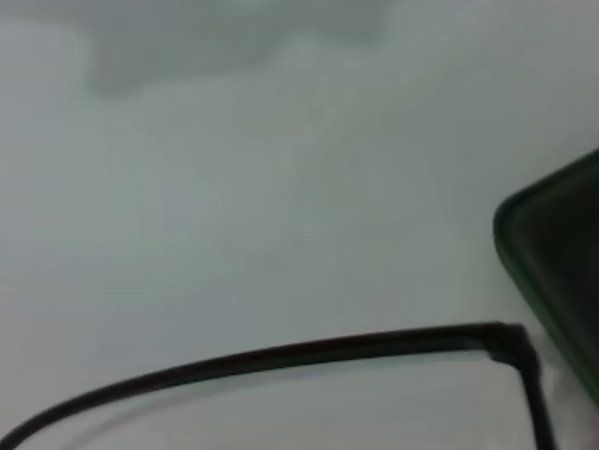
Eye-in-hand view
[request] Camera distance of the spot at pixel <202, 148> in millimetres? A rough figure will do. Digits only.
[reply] 283
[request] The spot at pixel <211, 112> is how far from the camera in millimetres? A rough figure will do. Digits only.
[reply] 287
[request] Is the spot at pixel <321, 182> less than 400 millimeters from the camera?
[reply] yes
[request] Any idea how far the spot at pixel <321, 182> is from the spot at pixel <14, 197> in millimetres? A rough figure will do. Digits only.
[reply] 86
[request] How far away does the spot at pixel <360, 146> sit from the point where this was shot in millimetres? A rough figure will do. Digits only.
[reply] 274
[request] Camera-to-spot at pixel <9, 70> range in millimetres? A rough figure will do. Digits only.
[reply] 305
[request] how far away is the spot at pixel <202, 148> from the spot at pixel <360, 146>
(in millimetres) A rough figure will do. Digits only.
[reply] 44
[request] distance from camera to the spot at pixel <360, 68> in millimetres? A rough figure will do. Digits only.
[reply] 285
